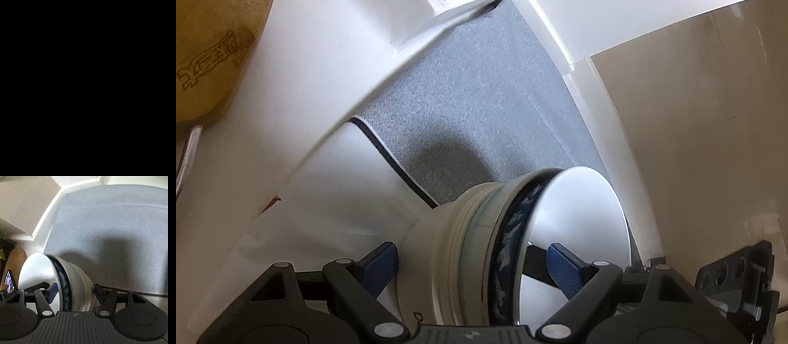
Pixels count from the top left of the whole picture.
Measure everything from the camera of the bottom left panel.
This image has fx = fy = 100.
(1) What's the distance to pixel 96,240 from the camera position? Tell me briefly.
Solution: 21.6 cm from the camera.
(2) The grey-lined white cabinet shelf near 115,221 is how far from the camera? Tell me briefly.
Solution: It's roughly 20.6 cm from the lens.
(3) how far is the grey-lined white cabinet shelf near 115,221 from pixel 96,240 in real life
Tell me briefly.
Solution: Close to 6.7 cm.
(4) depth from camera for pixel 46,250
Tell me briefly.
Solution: 27.8 cm or so.
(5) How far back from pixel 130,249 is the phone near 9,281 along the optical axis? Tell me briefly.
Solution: The phone near 9,281 is farther by 13.0 cm.
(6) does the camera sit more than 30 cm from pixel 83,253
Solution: no
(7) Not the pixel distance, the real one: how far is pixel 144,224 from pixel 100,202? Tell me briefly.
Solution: Roughly 13.8 cm in a straight line.
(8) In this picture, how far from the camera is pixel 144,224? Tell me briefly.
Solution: Somewhere near 17.2 cm.
